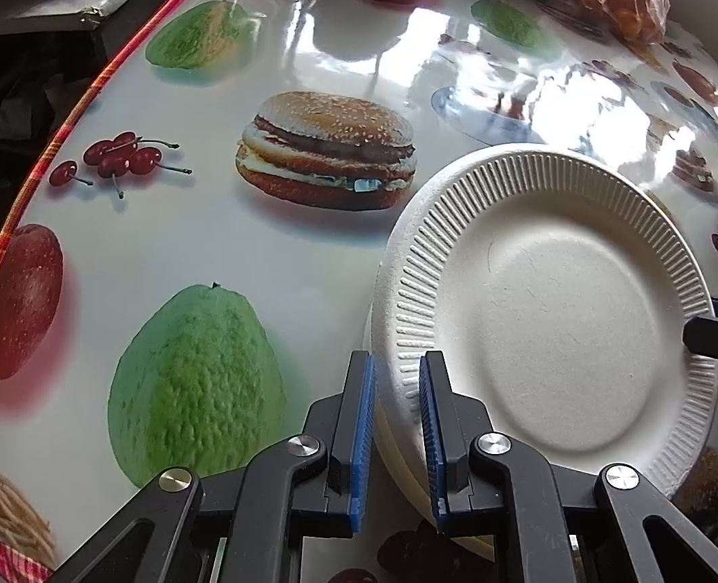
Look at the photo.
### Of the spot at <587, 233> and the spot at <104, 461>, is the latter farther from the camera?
no

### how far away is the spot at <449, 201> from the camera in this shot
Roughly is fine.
I'd estimate 15 centimeters.

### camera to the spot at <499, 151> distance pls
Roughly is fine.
Approximately 16 centimeters.

